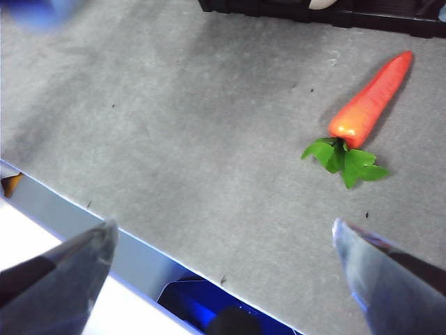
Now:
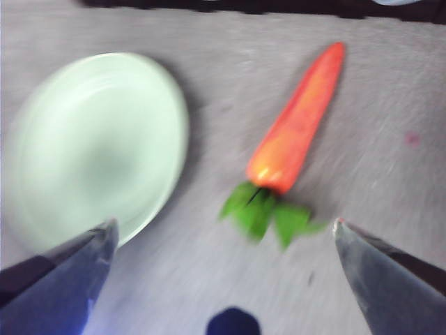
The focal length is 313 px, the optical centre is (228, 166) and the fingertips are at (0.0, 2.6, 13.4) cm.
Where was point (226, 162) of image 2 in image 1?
[308, 127]
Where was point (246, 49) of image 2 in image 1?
[332, 51]
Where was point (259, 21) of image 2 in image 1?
[345, 33]
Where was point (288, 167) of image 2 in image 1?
[362, 127]
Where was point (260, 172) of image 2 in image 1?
[339, 127]
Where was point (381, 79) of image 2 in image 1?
[440, 81]
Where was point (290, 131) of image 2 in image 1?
[367, 102]
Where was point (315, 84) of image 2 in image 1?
[389, 74]
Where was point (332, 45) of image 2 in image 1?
[403, 52]
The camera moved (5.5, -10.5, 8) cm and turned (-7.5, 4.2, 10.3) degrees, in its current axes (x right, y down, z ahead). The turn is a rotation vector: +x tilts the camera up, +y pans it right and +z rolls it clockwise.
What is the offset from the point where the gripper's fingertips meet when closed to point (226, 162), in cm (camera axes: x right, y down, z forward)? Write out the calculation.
In image 1: (308, 127)
Lens distortion: small
Without the rotation = (308, 127) rotated by (7.5, -4.2, -10.3) degrees = (274, 74)
Parallax in y = 74 - 162 = -88 px
Pixels from centre = 74 - 166 = -92 px
Depth = (focal length × move down - pixels from centre × move ahead) / parallax = (313 × (-10.5) - (-92) × 8) / (-88) = (-3286.5 - (-736)) / (-88) = -2550.5 / (-88) = 29.0 cm
Right of the camera = (x - centre x) × depth / focal length = (226 - 228) × 29.0 / 313 = -0.2 cm
Down from the camera = (y - centre y) × depth / focal length = (162 - 166) × 29.0 / 313 = -0.4 cm
From the fingertips = (right, down, depth) - fingertips = (-0.2, -0.4, 29.0) - (0.0, 2.6, 13.4) = (-0.2, -3.0, 15.6) cm
If I closed now, would that point be between the fingertips? no
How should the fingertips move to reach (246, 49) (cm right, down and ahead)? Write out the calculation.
In image 1: (332, 51)
Lens distortion: small
Without the rotation = (332, 51) rotated by (7.5, -4.2, -10.3) degrees = (286, -11)
Parallax in y = -11 - 49 = -60 px
Pixels from centre = -11 - 166 = -177 px
Depth = (focal length × move down - pixels from centre × move ahead) / parallax = (313 × (-10.5) - (-177) × 8) / (-60) = (-3286.5 - (-1416)) / (-60) = -1870.5 / (-60) = 31.2 cm
Right of the camera = (x - centre x) × depth / focal length = (246 - 228) × 31.2 / 313 = 1.8 cm
Down from the camera = (y - centre y) × depth / focal length = (49 - 166) × 31.2 / 313 = -11.7 cm
From the fingertips = (right, down, depth) - fingertips = (1.8, -11.7, 31.2) - (0.0, 2.6, 13.4) = (1.8, -14.3, 17.8) cm
If I closed now, would that point be between the fingertips? no
